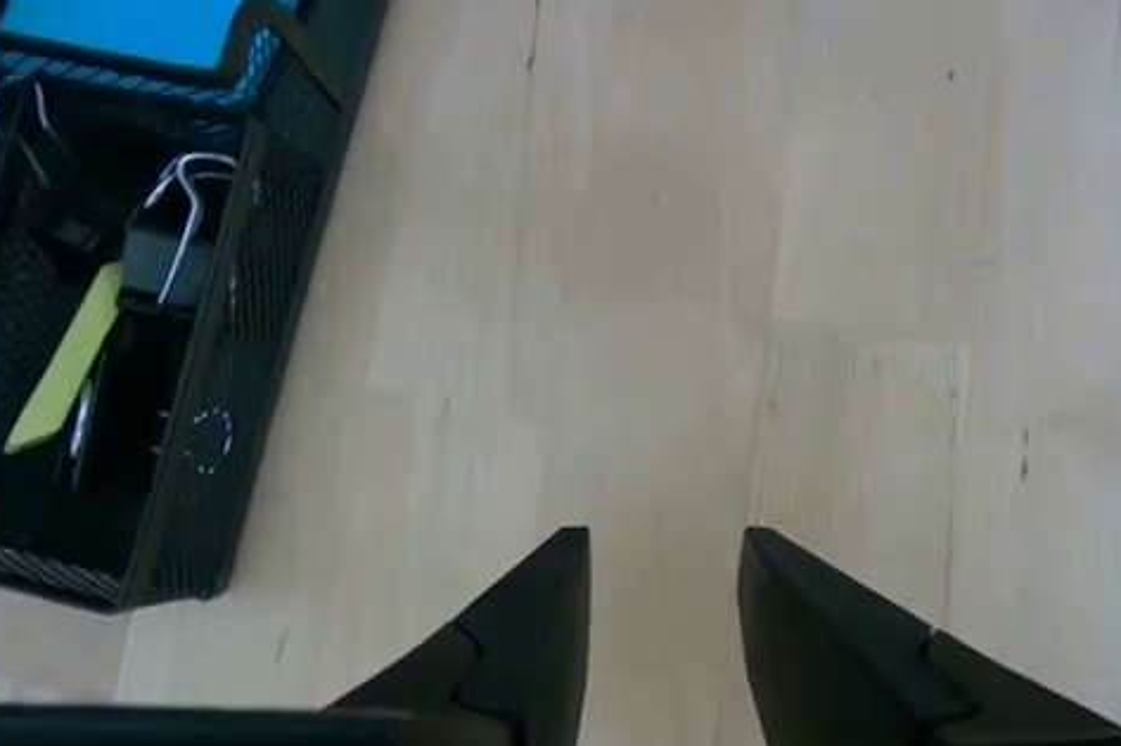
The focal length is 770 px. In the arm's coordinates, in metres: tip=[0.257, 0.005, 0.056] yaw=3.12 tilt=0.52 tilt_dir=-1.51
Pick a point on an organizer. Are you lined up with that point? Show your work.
Organizer: at (1, 133)
Going straight down, the gripper lands at: (641, 568)
Offset right in the image ≈ -0.138 m
Offset up in the image ≈ 0.094 m
Image right, in the arm's axes = (cos(yaw), sin(yaw)) = (cos(3.12), sin(3.12)) = (-1.000, 0.022)
Image up, in the arm's axes = (-sin(yaw), cos(yaw)) = (-0.022, -1.000)
Move = offset right * image right + offset up * image up = -0.138 * (-1.000, 0.022) + 0.094 * (-0.022, -1.000) = (0.136, -0.097) m
New position = tip + move = (0.257, 0.005) + (0.136, -0.097) = (0.393, -0.092) m
Distance to move = sqrt(0.136^2 + (-0.097)^2) = 0.167 m
Lined up (within 0.02 m)? 0.167 >= 0.02, so no
